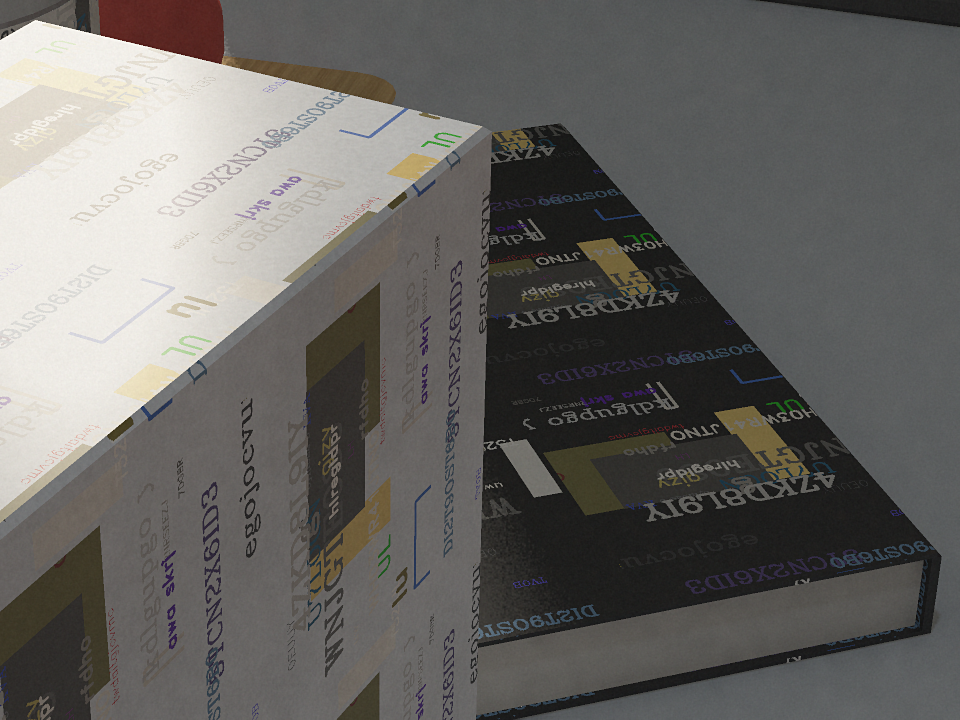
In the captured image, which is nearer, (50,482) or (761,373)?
(50,482)

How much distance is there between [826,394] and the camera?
545 mm

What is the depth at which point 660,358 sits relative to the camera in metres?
0.519

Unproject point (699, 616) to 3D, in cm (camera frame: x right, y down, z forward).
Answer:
(4.0, 4.7, 45.0)

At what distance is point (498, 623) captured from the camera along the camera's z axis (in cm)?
43.8

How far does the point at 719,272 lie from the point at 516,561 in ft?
0.521

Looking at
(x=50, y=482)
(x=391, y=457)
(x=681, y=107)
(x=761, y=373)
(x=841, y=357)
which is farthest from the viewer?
(x=681, y=107)

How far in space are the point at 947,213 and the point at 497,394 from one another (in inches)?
6.70

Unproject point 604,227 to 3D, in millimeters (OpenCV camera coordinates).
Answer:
(29, -31, 570)

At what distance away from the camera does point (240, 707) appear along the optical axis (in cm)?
26.2

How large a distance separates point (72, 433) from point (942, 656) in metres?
0.274

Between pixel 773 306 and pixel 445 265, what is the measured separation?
306mm

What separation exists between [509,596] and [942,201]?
23.1 centimetres

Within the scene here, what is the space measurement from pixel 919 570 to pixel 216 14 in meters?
0.254

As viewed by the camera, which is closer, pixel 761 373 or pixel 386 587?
pixel 386 587

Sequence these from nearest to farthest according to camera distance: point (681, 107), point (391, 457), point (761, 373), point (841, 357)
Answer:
1. point (391, 457)
2. point (761, 373)
3. point (841, 357)
4. point (681, 107)

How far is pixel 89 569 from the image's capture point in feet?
0.742

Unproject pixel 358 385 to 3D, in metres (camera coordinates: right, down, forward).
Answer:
(-0.013, 0.003, 0.269)

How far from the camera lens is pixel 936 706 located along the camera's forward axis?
45.1 cm

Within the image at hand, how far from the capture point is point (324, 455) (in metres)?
0.265

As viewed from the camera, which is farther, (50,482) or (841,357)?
(841,357)

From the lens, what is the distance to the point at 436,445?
0.292 meters

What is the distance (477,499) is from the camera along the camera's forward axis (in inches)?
12.14
